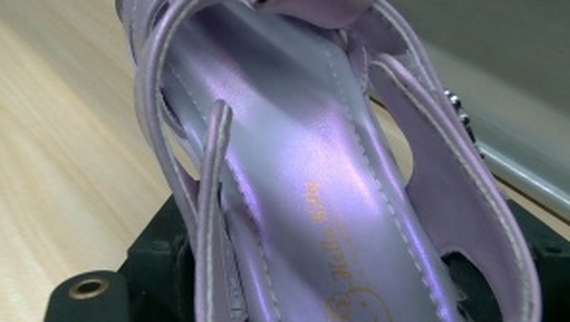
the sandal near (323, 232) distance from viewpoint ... 8.4 centimeters
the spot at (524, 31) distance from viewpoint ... 25.8 centimeters
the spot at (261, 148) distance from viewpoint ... 9.2 centimeters
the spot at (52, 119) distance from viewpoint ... 22.7 centimeters
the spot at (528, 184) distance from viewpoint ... 18.2 centimeters
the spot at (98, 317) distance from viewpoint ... 5.9 centimeters
